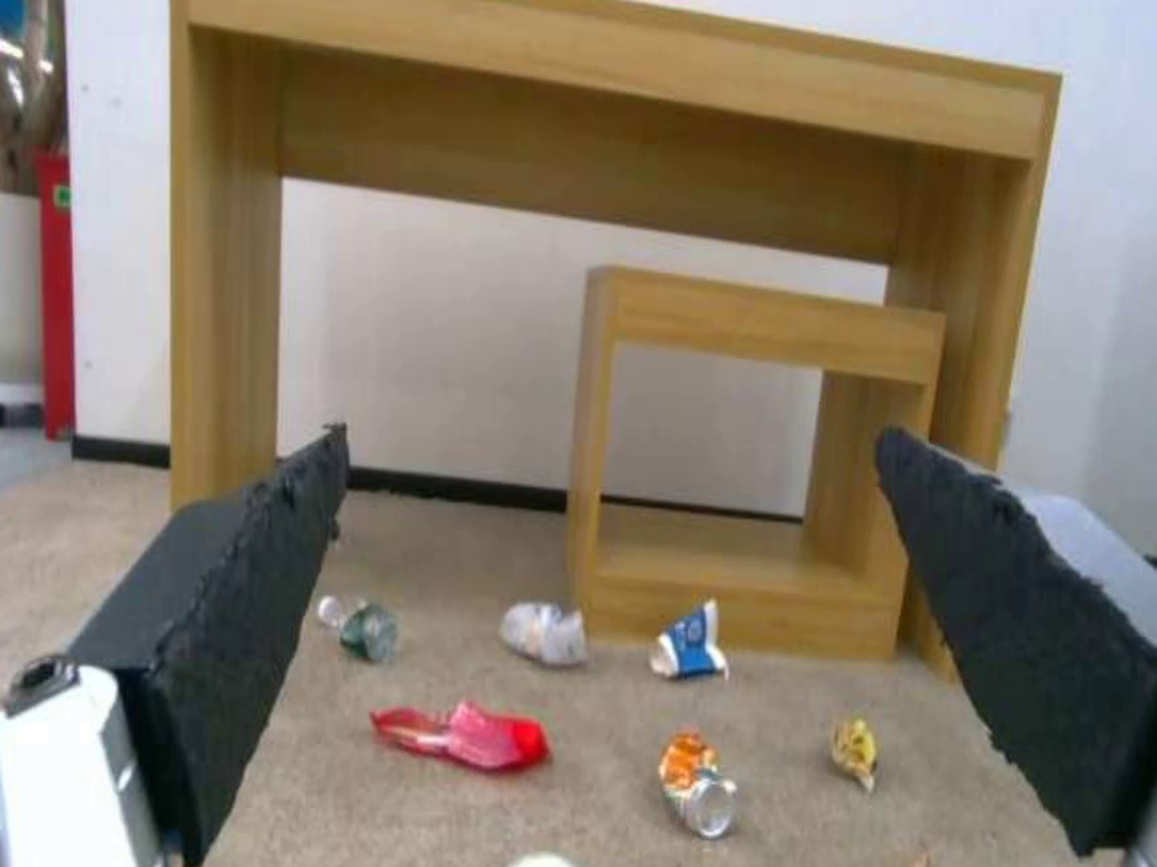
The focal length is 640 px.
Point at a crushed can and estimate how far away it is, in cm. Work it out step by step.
Position in the image: (702, 798)
Opposite edges: (670, 802), (718, 773)
Size in pixels = √((718 − 670)² + (802 − 773)²) = 56 px
True size ≈ 6.4 cm
Depth = focal length × true size / size in pixels = 640 × 6.4 / 56 = 73.1 cm
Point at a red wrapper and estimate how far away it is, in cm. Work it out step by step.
Position in the image: (475, 737)
Opposite edges: (378, 711), (548, 754)
Size in pixels = √((548 − 378)² + (754 − 711)²) = 175 px
True size ≈ 21.7 cm
Depth = focal length × true size / size in pixels = 640 × 21.7 / 175 = 79.4 cm
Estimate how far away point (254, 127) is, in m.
1.16
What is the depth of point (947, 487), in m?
0.10
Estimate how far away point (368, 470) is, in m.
1.64
